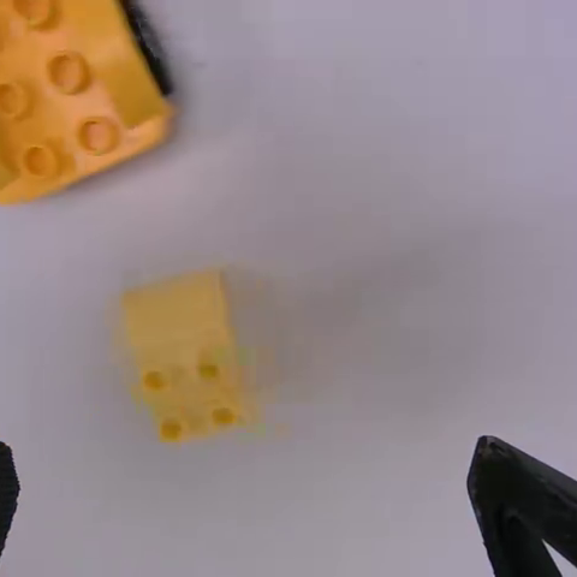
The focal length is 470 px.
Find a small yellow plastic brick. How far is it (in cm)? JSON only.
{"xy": [179, 354], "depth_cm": 13.8}
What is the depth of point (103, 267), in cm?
15.1
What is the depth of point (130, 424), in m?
0.17
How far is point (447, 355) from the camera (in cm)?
15.9
